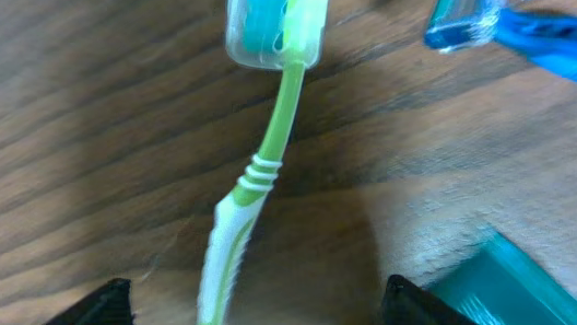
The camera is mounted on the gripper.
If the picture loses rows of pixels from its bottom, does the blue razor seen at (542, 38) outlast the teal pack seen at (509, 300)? Yes.
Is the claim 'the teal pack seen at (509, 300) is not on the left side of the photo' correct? Yes.
